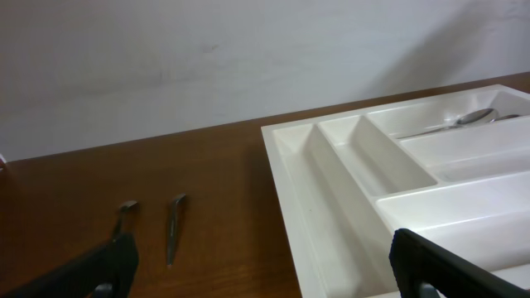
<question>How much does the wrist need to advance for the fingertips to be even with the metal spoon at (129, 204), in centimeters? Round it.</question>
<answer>25 centimeters along the approach axis.</answer>
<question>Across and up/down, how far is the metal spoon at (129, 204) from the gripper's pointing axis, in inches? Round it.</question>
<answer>It's 8 inches to the left and 7 inches down in the gripper's frame.</answer>
